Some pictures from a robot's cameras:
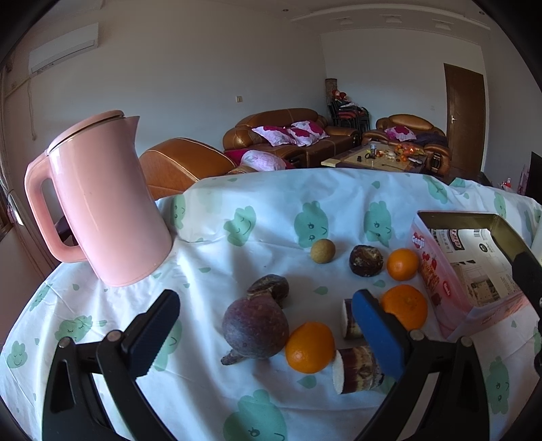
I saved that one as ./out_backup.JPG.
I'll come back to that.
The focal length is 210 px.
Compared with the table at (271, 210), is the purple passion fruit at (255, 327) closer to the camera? yes
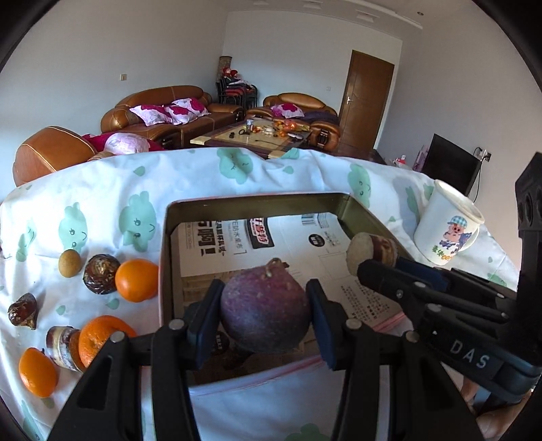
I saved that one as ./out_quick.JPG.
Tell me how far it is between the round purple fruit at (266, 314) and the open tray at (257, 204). 137 mm
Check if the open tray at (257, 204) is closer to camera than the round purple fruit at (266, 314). no
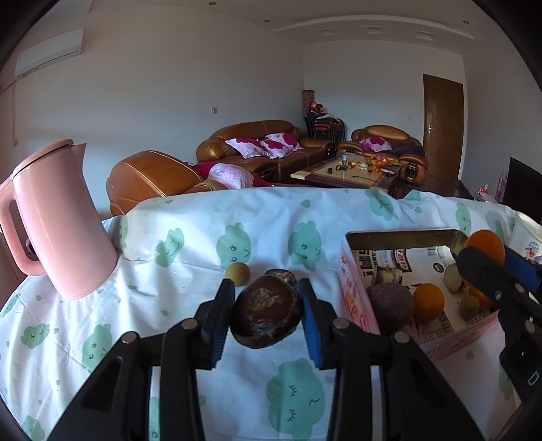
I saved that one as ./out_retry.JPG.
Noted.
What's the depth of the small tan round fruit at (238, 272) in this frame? 221 mm
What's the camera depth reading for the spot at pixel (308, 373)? 135 mm
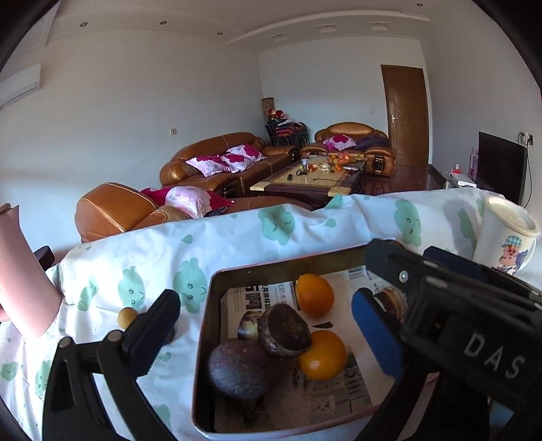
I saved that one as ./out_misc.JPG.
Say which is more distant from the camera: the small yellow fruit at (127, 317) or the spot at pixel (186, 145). the spot at pixel (186, 145)
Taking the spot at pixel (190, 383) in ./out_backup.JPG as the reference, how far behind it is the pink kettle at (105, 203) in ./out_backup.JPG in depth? 66 mm
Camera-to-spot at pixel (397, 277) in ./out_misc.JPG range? 81 mm
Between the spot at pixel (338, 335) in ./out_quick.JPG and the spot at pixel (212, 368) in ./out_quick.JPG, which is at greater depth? the spot at pixel (212, 368) in ./out_quick.JPG
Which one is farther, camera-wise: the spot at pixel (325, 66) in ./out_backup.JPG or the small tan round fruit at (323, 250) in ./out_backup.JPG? the spot at pixel (325, 66) in ./out_backup.JPG
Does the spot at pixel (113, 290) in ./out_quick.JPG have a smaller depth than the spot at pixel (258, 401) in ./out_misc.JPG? no
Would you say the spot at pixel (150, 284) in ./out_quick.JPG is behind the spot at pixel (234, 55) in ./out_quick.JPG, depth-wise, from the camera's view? no
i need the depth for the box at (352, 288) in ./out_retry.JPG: 172 mm
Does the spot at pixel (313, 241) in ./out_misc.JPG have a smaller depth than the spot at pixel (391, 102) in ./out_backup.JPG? yes
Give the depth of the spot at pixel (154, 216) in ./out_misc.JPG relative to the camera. 988 mm
